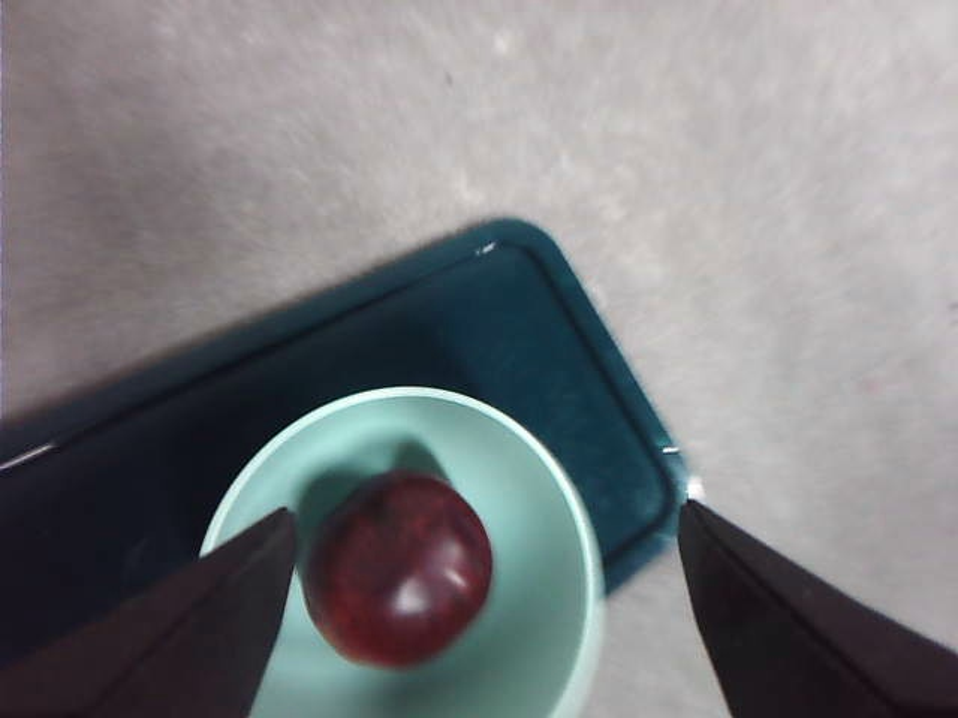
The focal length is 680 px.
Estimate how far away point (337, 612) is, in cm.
21.4
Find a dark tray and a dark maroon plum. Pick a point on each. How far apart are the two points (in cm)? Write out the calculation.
Dark tray: pixel (523, 328), depth ≈ 30.3 cm
Dark maroon plum: pixel (398, 567), depth ≈ 21.3 cm
Offset across the image ≈ 9.0 cm
Depth offset = 30.3 − 21.3 = 9.0 cm
Total distance = √(offset across the image² + depth offset²) = √(9.0² + 9.0²) = 12.7 cm
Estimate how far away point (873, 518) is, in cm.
34.4
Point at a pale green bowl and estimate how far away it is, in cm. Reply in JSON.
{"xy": [556, 494], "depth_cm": 23.0}
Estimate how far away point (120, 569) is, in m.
0.227
